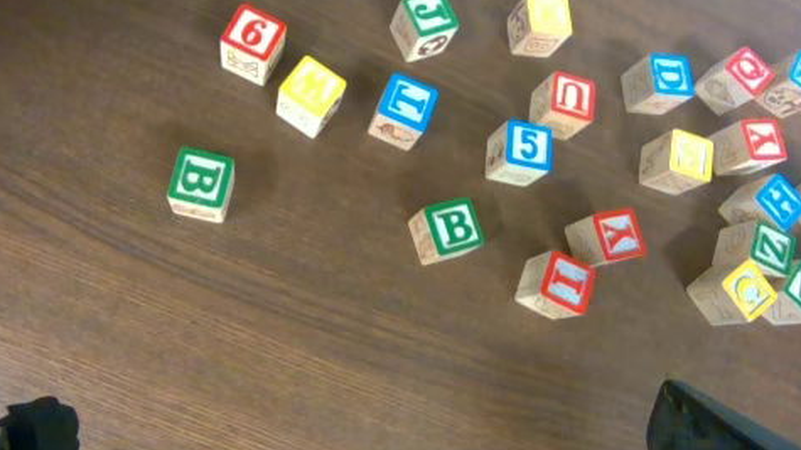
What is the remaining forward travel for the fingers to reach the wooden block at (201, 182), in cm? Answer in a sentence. The forward distance from the fingertips along the tool axis to the wooden block at (201, 182) is 20.8 centimeters.
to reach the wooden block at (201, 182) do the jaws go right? nope
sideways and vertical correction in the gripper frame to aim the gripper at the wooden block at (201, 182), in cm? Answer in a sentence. The in-plane displacement from the gripper axis to the wooden block at (201, 182) amounts to 7.8 centimeters to the left and 3.4 centimeters down.
